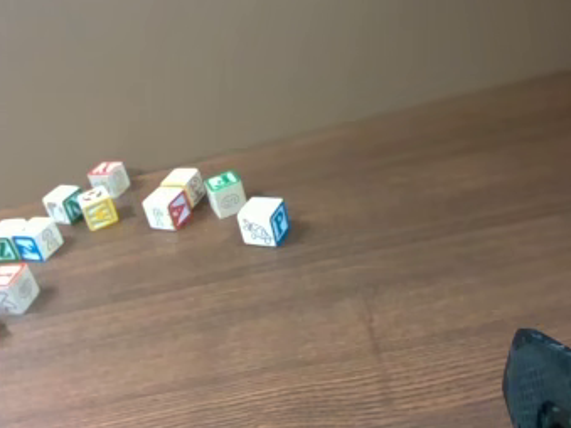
If the robot exchanged the positions of the plain engraved cube at 265,214 and the pale cube at 106,177, would the pale cube at 106,177 appear on the left or right of the plain engraved cube at 265,214?
right
Someone meant to say 'the right one' of the pale cube at 106,177 and the plain engraved cube at 265,214, as the camera sees them, but said 'the left one' by mistake. Which did they intend, the pale cube at 106,177 or the plain engraved cube at 265,214?
the plain engraved cube
